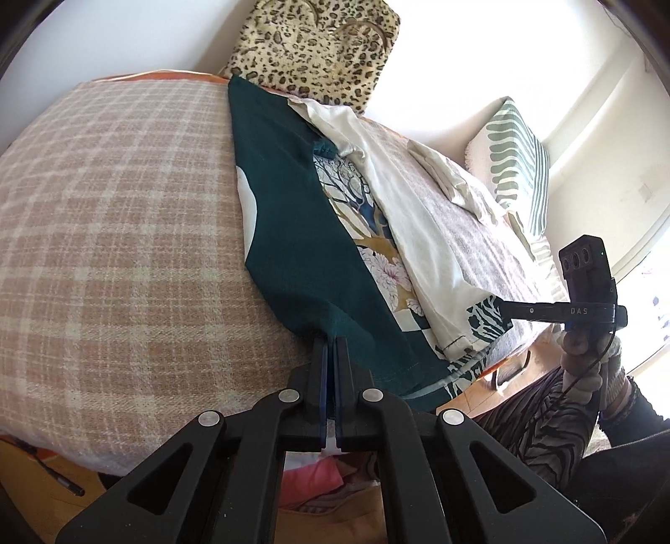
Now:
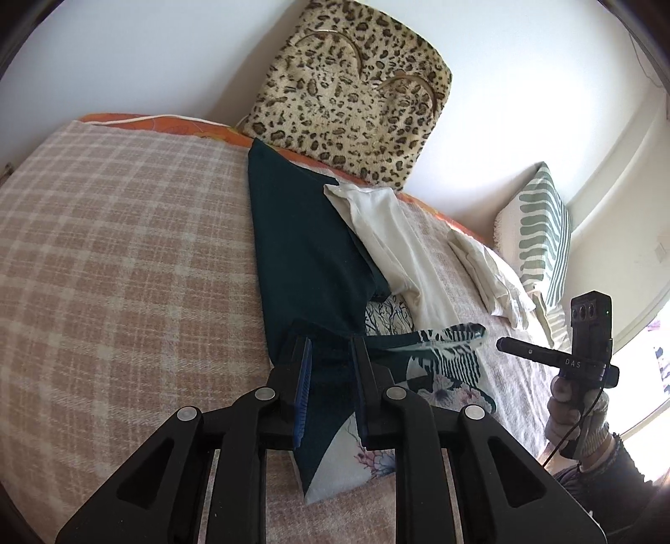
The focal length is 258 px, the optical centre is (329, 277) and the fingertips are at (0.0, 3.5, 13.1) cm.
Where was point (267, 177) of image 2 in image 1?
[243, 97]
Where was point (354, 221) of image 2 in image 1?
[311, 116]
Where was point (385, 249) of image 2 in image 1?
[334, 130]
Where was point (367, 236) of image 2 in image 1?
[321, 124]
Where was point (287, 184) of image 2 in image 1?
[259, 100]
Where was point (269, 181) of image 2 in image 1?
[244, 99]
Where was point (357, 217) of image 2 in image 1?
[313, 114]
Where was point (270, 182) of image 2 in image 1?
[245, 100]
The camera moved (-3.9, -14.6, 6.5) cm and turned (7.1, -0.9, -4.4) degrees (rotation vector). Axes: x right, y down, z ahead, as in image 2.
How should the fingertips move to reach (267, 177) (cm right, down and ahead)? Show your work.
In image 1: (243, 97)
Lens distortion: too large to triangulate
Estimated depth: about 32.1 cm
Right of the camera: about -8.3 cm
Down from the camera: about -13.6 cm
Offset = (right, down, depth) - fingertips = (-8.3, -13.6, 32.1) - (0.0, 3.5, 13.1) = (-8.3, -17.1, 19.0) cm
Between the fingers? no
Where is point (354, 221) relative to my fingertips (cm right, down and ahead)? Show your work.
In image 1: (311, 116)
Lens distortion: too large to triangulate
Estimated depth: about 33.2 cm
Right of the camera: about 3.3 cm
Down from the camera: about -7.4 cm
Offset = (right, down, depth) - fingertips = (3.3, -7.4, 33.2) - (0.0, 3.5, 13.1) = (3.3, -10.9, 20.1) cm
Between the fingers? no
